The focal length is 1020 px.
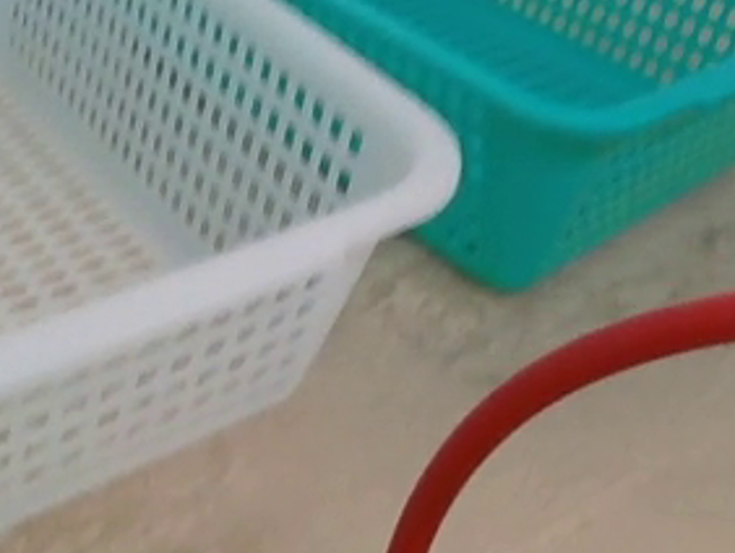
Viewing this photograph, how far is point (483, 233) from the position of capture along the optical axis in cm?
39.0

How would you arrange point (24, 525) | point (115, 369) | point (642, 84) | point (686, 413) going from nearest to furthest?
1. point (115, 369)
2. point (24, 525)
3. point (686, 413)
4. point (642, 84)

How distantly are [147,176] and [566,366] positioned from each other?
1.171ft

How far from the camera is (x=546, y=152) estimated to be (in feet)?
1.108

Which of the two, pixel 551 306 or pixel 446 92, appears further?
pixel 551 306

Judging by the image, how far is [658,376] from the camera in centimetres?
38.6

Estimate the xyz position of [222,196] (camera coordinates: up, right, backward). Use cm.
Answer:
(2.9, -5.3, -37.7)

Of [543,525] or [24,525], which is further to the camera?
[543,525]

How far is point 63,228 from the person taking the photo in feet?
1.331

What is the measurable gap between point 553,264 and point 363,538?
0.484 feet

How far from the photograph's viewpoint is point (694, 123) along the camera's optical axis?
15.46 inches

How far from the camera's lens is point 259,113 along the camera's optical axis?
1.166 feet

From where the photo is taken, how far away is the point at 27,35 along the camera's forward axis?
0.479 meters

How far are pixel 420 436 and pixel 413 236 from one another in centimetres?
11.0

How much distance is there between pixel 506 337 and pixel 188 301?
0.615 feet

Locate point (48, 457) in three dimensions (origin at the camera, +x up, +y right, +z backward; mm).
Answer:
(-48, -84, -267)

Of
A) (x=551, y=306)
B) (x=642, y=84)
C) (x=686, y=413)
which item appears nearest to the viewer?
(x=686, y=413)

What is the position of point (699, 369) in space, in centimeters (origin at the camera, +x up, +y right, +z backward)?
(-3.6, 12.9, -39.1)

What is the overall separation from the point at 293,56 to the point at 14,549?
0.580 ft

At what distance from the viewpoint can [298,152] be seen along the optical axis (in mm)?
342

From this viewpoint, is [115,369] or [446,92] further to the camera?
[446,92]

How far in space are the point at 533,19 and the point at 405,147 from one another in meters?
0.324

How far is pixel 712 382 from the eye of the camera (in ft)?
1.268
